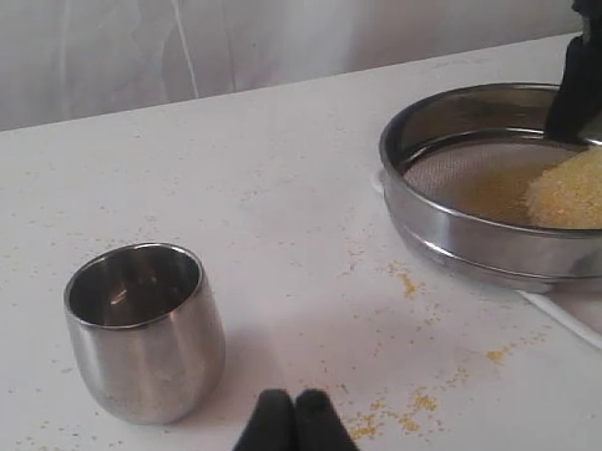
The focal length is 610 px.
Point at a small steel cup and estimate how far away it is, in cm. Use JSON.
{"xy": [146, 332], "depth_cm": 26.4}
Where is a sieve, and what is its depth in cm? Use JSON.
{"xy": [485, 237], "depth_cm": 34.8}
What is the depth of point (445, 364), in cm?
33.3
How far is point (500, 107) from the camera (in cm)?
50.6
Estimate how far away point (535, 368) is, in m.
0.328
